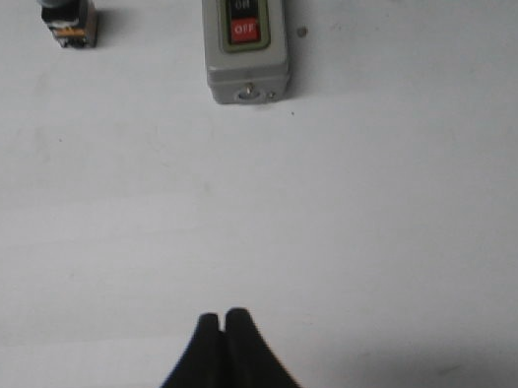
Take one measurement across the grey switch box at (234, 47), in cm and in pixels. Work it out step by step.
True span ≈ 5.6 cm
Opposite edges: (204, 49), (286, 44)
Span in the image = sqrt((286 - 204)^2 + (49 - 44)^2) = 82 px
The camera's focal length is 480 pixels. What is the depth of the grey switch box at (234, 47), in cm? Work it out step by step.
Depth = focal length * true span / span in the image = 480 * 5.6 / 82 = 32.8 cm
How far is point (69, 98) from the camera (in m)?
0.390
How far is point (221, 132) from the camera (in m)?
0.370
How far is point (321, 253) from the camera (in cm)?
33.6
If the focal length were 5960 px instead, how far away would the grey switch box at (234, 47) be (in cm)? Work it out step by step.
Depth = focal length * true span / span in the image = 5960 * 5.6 / 82 = 407.0 cm
